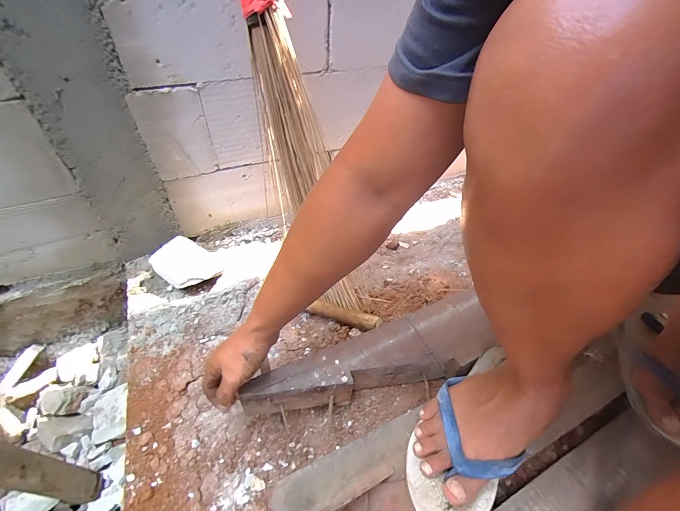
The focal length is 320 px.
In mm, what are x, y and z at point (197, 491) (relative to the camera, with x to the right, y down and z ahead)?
(-218, 362, 492)

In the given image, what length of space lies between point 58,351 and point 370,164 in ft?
3.787

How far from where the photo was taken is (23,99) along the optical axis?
59.3 cm

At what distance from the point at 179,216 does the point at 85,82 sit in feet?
1.138

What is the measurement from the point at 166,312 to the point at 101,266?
28.2 centimetres

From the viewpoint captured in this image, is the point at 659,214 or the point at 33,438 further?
the point at 33,438

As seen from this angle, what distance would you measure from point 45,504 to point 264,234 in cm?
75.1

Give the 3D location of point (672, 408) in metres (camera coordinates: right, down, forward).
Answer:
(0.454, 0.208, 0.437)

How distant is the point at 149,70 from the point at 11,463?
737 millimetres

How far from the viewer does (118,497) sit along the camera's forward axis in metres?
0.688

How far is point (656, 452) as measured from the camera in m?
0.418

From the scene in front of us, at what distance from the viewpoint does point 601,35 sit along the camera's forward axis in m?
0.115

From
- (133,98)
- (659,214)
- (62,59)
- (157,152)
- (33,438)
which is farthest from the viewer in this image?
(33,438)

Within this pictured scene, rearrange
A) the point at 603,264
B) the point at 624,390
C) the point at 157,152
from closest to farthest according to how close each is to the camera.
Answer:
1. the point at 603,264
2. the point at 624,390
3. the point at 157,152

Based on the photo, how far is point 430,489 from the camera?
0.352 meters

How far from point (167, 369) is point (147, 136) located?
50.2 cm

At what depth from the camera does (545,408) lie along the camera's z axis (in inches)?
14.02

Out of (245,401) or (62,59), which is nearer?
(245,401)

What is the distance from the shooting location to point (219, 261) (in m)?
0.899

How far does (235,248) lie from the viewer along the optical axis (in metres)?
0.943

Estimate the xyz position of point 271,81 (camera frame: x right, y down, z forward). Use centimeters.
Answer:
(-11.2, -28.5, 52.5)

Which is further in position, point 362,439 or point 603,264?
point 362,439

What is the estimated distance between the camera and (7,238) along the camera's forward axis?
726mm
